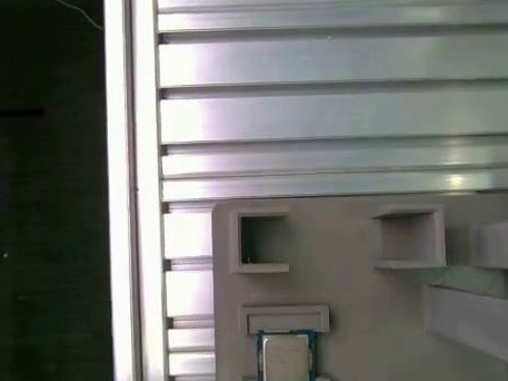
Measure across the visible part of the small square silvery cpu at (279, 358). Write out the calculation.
Actual span ≈ 3.7 cm
Opposite edges: (257, 358), (315, 358)
Span in pixels = 315 − 257 = 58 px
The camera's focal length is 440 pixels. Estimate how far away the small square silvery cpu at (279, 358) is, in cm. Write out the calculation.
Distance = focal length × actual span ÷ span in pixels = 440 × 3.7 ÷ 58 = 28.1 cm
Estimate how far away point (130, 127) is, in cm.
30.9
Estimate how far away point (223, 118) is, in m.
0.308
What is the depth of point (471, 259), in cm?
29.9
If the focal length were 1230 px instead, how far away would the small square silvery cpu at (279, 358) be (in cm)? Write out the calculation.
Distance = focal length × actual span ÷ span in pixels = 1230 × 3.7 ÷ 58 = 78.5 cm
